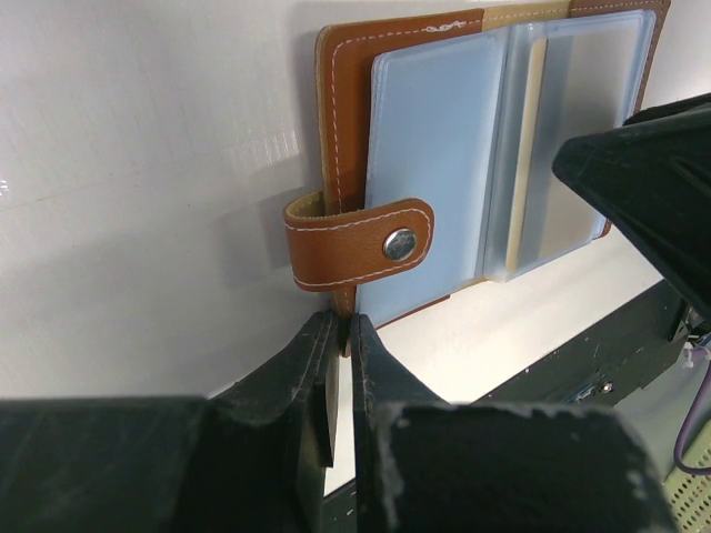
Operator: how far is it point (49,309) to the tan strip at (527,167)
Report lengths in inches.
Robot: 6.0 in.
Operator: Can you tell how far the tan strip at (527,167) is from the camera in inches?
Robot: 6.1 in.
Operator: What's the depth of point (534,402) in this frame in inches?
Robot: 11.1 in.
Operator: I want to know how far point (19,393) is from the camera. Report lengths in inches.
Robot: 4.3 in.
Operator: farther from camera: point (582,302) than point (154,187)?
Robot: Yes.
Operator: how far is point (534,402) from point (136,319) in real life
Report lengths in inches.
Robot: 9.9 in.
